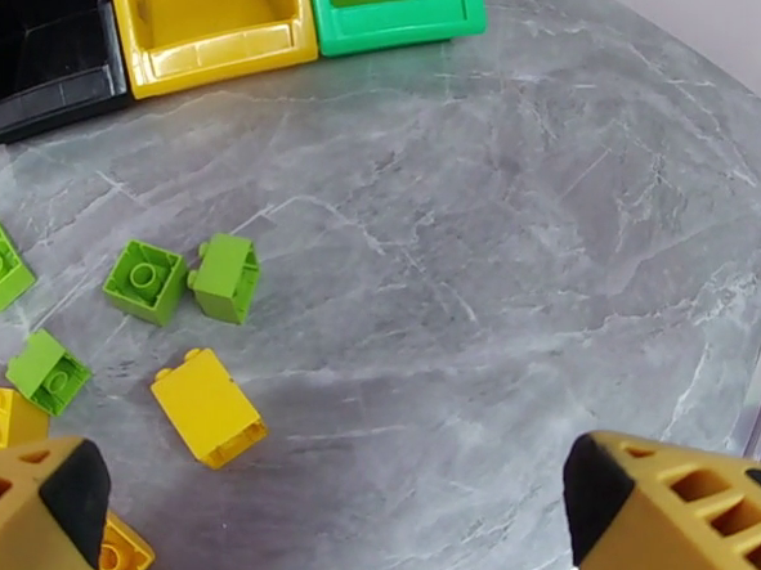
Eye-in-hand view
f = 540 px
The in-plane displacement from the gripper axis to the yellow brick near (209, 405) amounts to 5.5 cm left and 8.1 cm down.
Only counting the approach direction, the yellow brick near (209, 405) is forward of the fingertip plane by 8.6 cm.
